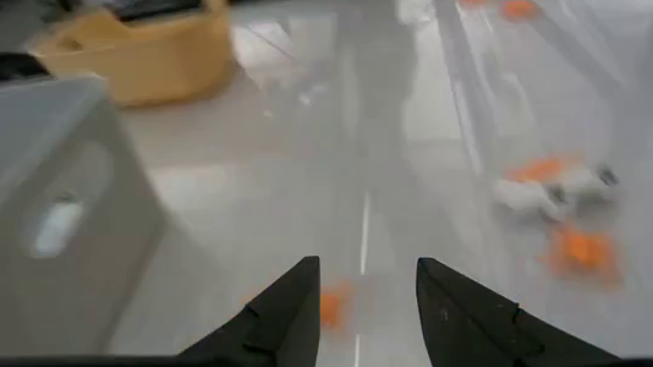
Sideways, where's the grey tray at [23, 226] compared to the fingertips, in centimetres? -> Approximately 11.9 cm left.
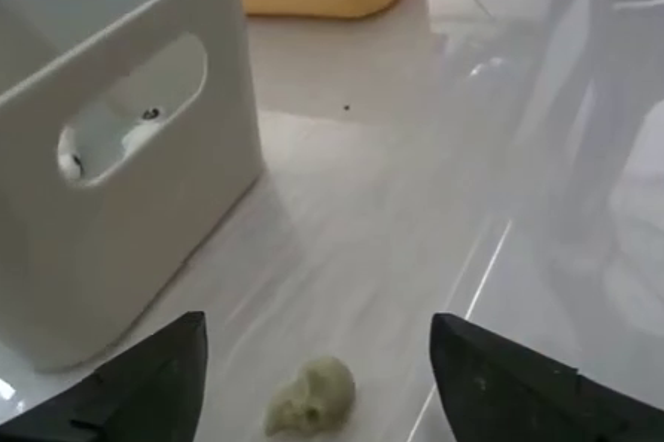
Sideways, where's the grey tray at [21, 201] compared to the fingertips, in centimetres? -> Approximately 6.7 cm left.
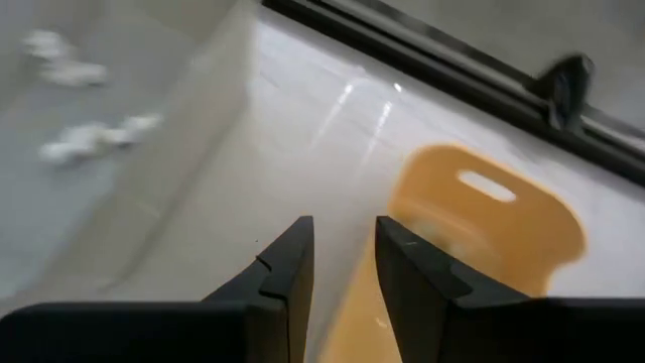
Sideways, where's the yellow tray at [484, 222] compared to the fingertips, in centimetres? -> Approximately 9.1 cm right.
